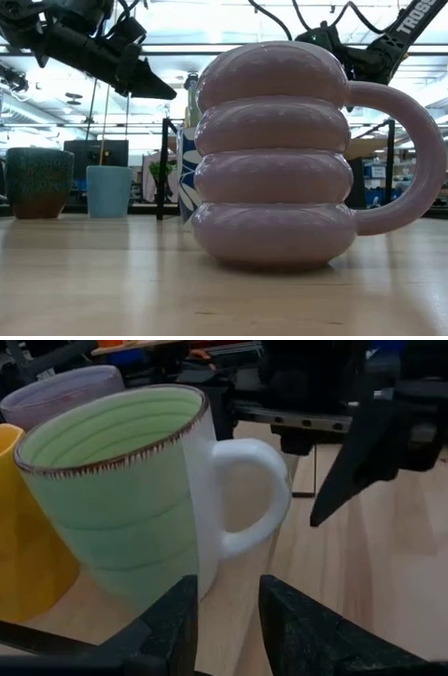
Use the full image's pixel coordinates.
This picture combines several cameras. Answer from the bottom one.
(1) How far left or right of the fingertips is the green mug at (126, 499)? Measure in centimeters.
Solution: 4.0 centimeters left
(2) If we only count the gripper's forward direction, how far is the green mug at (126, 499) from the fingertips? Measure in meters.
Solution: 0.035 meters
